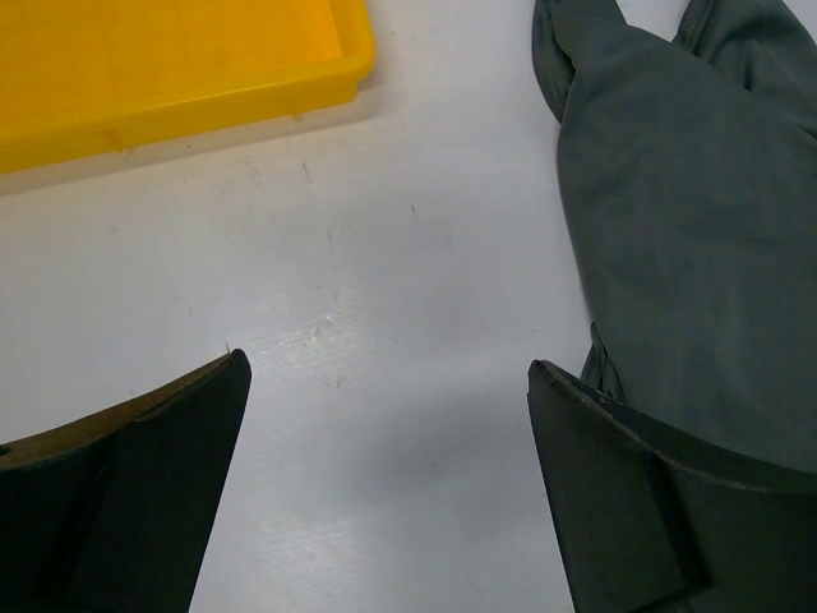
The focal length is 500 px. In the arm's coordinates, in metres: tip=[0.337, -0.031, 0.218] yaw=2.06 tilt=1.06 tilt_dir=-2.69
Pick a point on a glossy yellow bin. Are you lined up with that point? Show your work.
Glossy yellow bin: at (104, 75)
Going straight down, the gripper lands at: (380, 386)
Error right in the image ≈ -0.208 m
Error up in the image ≈ 0.223 m
Image right, in the arm's axes = (cos(yaw), sin(yaw)) = (cos(2.06), sin(2.06)) = (-0.470, 0.883)
Image up, in the arm's axes = (-sin(yaw), cos(yaw)) = (-0.883, -0.470)
Move = error right × image right + error up × image up = -0.208 × (-0.470, 0.883) + 0.223 × (-0.883, -0.470) = (-0.099, -0.288) m
Goal = tip + move = (0.337, -0.031) + (-0.099, -0.288) = (0.238, -0.319) m
Distance to move = √((-0.099)² + (-0.288)²) = 0.305 m
Lined up (within 0.02 m)? 0.305 ≥ 0.02, so no
